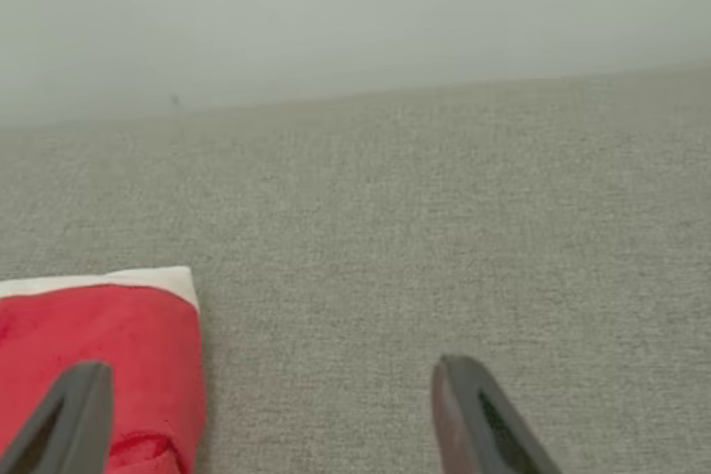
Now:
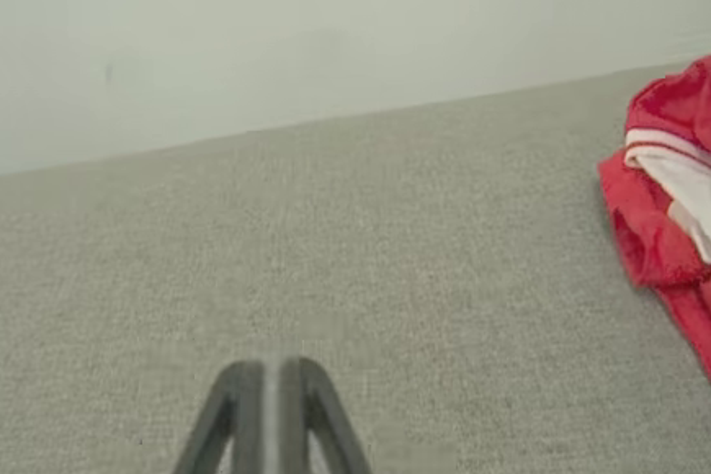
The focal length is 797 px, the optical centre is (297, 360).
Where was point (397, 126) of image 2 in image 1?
[537, 139]
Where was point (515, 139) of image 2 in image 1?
[692, 194]
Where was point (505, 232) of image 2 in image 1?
[680, 384]
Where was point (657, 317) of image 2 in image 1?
out of view
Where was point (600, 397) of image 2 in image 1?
out of view
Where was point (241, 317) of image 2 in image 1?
out of view
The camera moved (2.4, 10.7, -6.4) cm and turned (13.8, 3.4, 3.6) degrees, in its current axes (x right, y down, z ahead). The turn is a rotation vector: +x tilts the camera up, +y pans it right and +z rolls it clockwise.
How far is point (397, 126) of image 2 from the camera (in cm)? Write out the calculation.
In image 1: (537, 139)
Lens distortion: small
Without the rotation = (537, 139) rotated by (-13.8, -3.4, -3.6) degrees = (470, 326)
Parallax in y = 326 - 126 = 200 px
Pixels from centre = 326 - 360 = -34 px
Depth = (focal length * move down - pixels from centre * move ahead) / parallax = (797 * 10.7 - (-34) * (-6.4)) / 200 = (8527.9 - 217.6) / 200 = 8310.3 / 200 = 41.6 cm
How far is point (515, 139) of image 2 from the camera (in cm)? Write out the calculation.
In image 1: (692, 194)
Lens distortion: small
Without the rotation = (692, 194) rotated by (-13.8, -3.4, -3.6) degrees = (622, 368)
Parallax in y = 368 - 139 = 229 px
Pixels from centre = 368 - 360 = 8 px
Depth = (focal length * move down - pixels from centre * move ahead) / parallax = (797 * 10.7 - 8 * (-6.4)) / 229 = (8527.9 - (-51.2)) / 229 = 8579.1 / 229 = 37.5 cm
